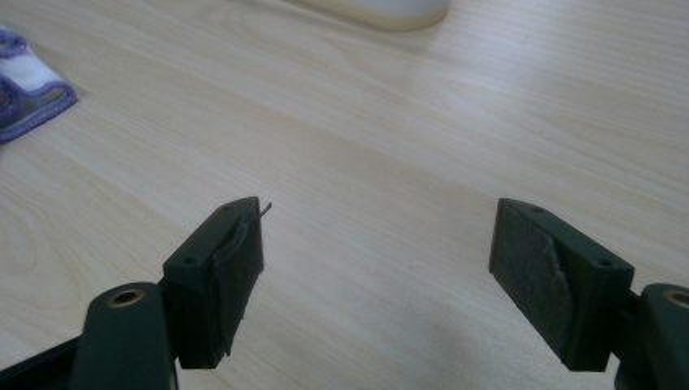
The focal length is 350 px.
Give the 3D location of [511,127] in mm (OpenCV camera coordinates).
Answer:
(85, -34, 179)

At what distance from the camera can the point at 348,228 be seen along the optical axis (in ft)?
0.495

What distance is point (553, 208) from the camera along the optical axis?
15.1 cm

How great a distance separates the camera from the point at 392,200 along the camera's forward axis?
0.517ft

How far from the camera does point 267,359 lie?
0.123m

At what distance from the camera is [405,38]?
227 millimetres

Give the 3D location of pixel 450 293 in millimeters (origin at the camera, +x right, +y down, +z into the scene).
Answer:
(40, 37, 133)

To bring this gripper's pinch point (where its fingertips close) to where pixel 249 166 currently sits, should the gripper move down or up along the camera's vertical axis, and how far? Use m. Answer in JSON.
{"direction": "up", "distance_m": 0.020}

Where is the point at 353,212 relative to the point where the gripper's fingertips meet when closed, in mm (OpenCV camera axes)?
(-5, 1, 43)

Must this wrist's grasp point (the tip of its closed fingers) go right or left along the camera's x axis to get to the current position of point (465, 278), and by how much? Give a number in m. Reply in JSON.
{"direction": "right", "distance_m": 0.038}

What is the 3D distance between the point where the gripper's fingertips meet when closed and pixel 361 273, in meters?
0.036

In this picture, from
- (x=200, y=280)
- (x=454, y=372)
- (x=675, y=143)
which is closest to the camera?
(x=200, y=280)

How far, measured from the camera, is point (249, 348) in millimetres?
126

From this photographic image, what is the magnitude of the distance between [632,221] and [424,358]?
10.5 centimetres

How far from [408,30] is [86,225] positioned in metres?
0.212

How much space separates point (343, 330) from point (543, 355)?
69 millimetres

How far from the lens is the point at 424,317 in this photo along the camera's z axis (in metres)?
0.128

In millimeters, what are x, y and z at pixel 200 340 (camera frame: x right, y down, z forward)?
(-27, 27, 66)

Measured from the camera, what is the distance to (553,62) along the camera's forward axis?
20.5cm

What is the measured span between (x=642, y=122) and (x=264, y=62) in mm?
210

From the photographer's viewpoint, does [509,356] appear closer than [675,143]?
Yes

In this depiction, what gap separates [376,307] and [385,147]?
0.262 feet

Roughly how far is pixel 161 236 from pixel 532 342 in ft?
0.499

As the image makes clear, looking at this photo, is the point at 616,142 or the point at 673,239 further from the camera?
the point at 616,142

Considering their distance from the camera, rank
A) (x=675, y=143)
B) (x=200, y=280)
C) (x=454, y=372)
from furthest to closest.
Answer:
(x=675, y=143), (x=454, y=372), (x=200, y=280)

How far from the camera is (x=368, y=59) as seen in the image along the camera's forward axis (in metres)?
0.216

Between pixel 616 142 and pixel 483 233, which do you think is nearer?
pixel 483 233
